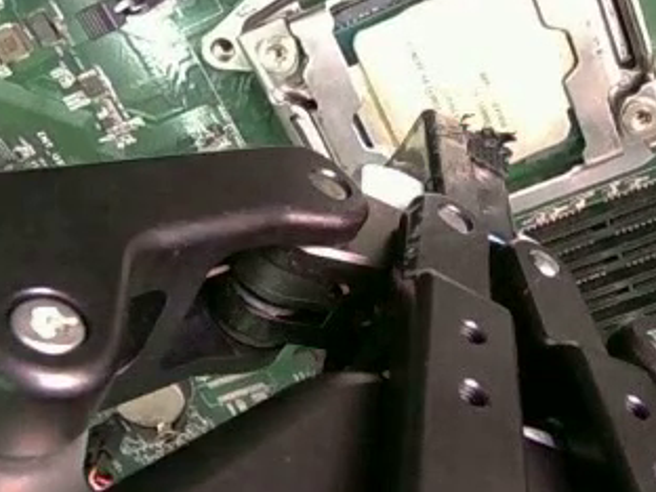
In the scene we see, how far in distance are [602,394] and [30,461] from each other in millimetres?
60

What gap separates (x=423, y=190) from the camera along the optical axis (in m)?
0.14

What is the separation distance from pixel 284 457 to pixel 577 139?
0.14 meters

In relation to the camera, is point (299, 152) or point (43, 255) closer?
point (43, 255)

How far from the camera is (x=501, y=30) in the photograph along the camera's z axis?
175mm

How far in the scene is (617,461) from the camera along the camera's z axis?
0.08 meters

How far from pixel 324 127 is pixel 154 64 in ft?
0.14

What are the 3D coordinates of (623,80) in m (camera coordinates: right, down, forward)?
(0.067, -0.038, 0.184)

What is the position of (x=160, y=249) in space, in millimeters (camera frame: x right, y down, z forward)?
(-18, 0, 90)

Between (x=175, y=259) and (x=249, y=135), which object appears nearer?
(x=175, y=259)

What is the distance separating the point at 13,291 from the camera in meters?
0.07

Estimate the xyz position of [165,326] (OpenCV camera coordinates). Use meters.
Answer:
(-0.019, 0.009, 0.100)

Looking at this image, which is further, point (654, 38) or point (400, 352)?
point (654, 38)

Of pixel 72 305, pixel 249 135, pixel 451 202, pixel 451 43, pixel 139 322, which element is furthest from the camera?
pixel 249 135

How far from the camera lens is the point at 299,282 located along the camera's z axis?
110mm

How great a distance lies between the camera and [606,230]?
204 millimetres

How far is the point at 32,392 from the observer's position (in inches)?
2.69

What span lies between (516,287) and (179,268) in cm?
5.0

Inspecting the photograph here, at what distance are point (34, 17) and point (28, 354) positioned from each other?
142mm

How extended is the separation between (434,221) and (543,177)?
88mm

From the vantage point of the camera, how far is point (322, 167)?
0.12 meters

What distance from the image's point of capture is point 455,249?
11.6 centimetres

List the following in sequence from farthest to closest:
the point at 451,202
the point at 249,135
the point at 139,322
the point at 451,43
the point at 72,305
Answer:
the point at 249,135, the point at 451,43, the point at 451,202, the point at 139,322, the point at 72,305
